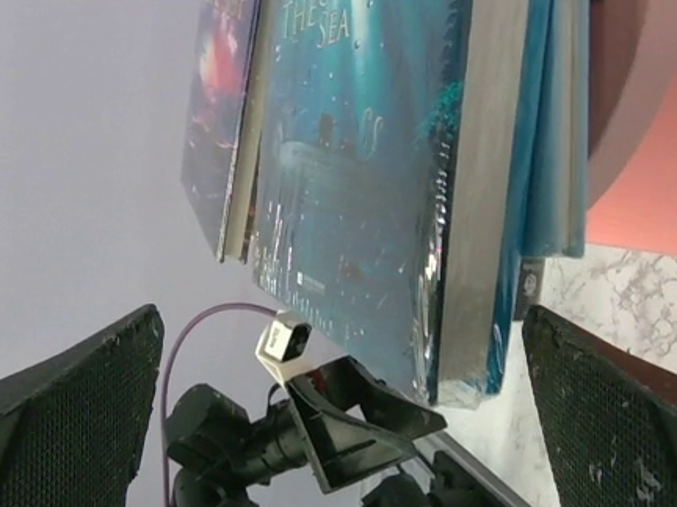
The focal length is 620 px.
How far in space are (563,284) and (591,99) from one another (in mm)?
534

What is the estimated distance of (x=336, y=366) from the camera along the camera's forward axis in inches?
23.16

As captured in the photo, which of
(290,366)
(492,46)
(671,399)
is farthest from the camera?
(290,366)

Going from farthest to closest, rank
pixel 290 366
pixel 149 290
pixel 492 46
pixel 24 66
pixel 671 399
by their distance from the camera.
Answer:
1. pixel 149 290
2. pixel 24 66
3. pixel 290 366
4. pixel 492 46
5. pixel 671 399

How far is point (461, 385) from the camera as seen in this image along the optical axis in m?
0.153

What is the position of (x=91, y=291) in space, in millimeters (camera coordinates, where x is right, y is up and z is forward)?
(-341, -53, 851)

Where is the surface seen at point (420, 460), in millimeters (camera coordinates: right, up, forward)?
(123, -308, 917)

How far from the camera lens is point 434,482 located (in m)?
0.873

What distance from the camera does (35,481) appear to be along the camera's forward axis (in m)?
0.090

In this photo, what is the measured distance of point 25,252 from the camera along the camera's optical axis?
0.805 m

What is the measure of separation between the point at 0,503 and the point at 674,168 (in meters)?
0.325

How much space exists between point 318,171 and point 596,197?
9.1cm

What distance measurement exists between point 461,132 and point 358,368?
0.476 metres

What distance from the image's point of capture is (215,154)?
0.369 metres

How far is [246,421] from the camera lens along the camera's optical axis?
0.585 m

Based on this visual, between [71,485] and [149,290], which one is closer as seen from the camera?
[71,485]

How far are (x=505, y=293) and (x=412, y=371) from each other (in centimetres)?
3.0

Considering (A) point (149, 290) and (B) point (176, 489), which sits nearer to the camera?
(B) point (176, 489)

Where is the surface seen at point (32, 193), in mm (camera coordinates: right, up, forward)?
(-397, 78, 792)

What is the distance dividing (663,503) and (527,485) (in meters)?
0.703

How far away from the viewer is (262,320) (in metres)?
0.966

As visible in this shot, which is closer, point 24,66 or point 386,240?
point 386,240

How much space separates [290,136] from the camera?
0.801 ft
